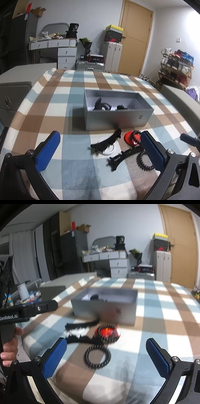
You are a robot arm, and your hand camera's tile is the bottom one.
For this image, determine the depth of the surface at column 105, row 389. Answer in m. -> 0.101m
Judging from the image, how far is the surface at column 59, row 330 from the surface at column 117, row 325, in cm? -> 16.4cm
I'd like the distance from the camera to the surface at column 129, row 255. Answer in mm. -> 1841mm
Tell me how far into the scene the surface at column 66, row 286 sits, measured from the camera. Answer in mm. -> 539mm
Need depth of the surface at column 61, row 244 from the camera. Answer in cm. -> 186.7cm
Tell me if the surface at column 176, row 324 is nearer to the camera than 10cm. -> no
